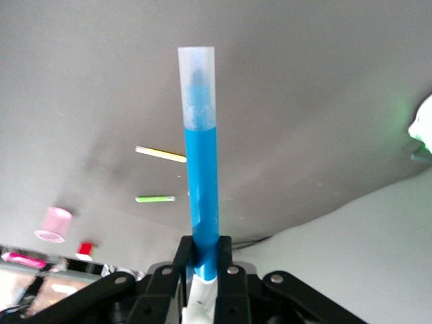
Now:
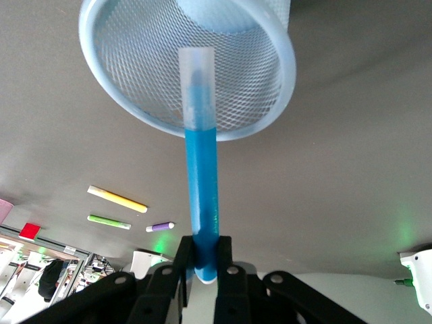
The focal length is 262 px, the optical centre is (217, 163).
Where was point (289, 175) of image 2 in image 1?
[284, 56]
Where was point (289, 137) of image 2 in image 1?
[273, 11]
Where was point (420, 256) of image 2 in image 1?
[420, 116]
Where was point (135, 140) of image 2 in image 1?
[167, 65]
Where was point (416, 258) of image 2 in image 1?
[418, 119]
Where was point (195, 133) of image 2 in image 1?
moved
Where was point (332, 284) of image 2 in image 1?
[368, 204]
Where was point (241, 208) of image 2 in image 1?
[260, 120]
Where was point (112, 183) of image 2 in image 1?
[154, 134]
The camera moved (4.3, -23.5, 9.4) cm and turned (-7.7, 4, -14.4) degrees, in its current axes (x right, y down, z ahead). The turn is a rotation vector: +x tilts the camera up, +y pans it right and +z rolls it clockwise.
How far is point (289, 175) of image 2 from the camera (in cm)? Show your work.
Match in image 1: (284, 56)
Lens distortion: small
With the camera's turn undone = (284, 56) rotated by (7.7, -4, 14.4) degrees = (298, 34)
Disparity in y = 34 - 175 = -141 px
Pixels from centre = 34 - 163 = -129 px
Depth = (focal length × move down - pixels from centre × move ahead) / disparity = (262 × (-23.5) - (-129) × 9.4) / (-141) = (-6157 - (-1212.6)) / (-141) = -4944.4 / (-141) = 35.1 cm
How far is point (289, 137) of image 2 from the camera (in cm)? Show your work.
Match in image 1: (273, 11)
Lens distortion: small
With the camera's turn undone = (273, 11) rotated by (7.7, -4, 14.4) degrees = (301, -18)
Disparity in y = -18 - 137 = -155 px
Pixels from centre = -18 - 163 = -181 px
Depth = (focal length × move down - pixels from centre × move ahead) / disparity = (262 × (-23.5) - (-181) × 9.4) / (-155) = (-6157 - (-1701.4)) / (-155) = -4455.6 / (-155) = 28.7 cm
